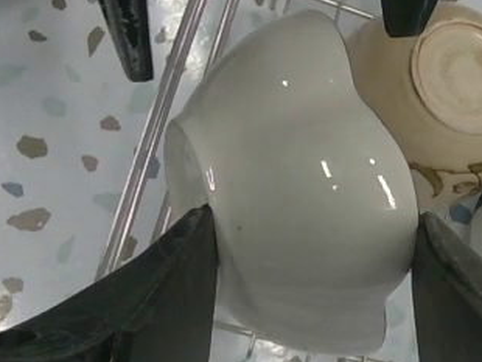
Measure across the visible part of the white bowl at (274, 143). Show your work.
Real size: about 8.6 cm
Edge pixels: (223, 57), (374, 348)
Apparent size = sqrt((374 - 223)^2 + (348 - 57)^2) = 328 px
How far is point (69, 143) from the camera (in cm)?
33.3
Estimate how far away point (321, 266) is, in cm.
14.1
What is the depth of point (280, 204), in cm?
13.9
